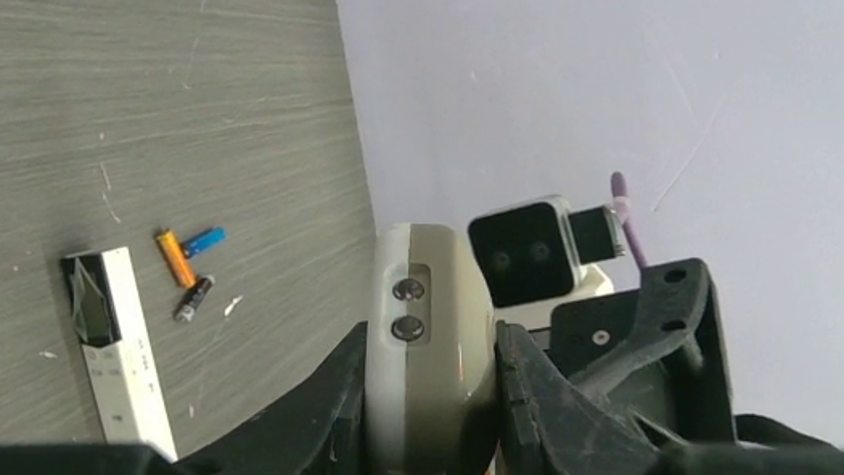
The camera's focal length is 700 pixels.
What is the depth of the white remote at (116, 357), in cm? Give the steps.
True size ≈ 3.6 cm
Edge pixels: (86, 365), (150, 349)
Apparent size = √((150 - 86)² + (365 - 349)²) = 66 px
Distance = focal length × true size / apparent size = 700 × 3.6 / 66 = 38.2 cm
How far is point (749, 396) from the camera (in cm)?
76.5
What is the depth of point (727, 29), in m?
0.683
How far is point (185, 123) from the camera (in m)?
0.507
